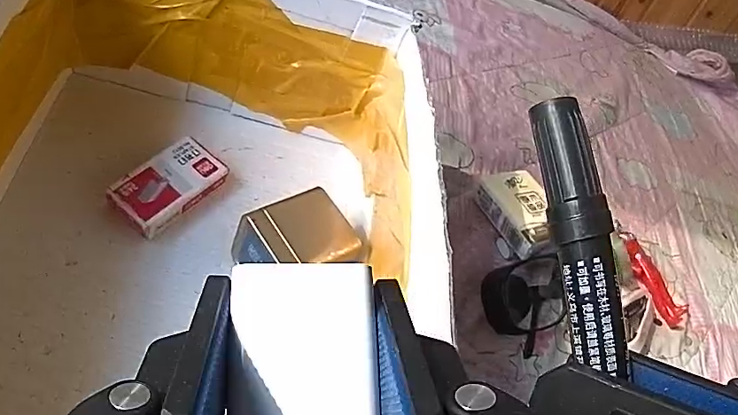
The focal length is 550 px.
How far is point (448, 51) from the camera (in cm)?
54.2
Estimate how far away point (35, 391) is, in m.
0.232
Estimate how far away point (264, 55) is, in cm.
35.6
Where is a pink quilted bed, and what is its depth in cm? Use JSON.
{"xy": [637, 83], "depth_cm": 65.3}
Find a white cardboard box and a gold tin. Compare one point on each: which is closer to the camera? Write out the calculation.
White cardboard box: at (426, 171), depth: about 24.3 cm
Gold tin: at (303, 230), depth: about 29.0 cm
Compare the depths: 24.3 < 29.0
Answer: white cardboard box
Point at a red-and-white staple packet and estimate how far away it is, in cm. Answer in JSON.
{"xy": [167, 183], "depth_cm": 32.1}
